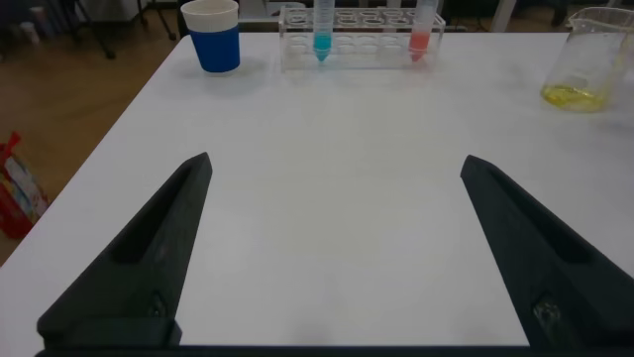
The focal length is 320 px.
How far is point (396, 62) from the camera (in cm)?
50.4
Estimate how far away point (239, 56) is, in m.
0.49
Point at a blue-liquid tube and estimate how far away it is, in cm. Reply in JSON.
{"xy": [324, 25], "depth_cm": 46.0}
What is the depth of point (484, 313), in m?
0.23
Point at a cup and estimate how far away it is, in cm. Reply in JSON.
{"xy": [210, 15], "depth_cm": 41.2}
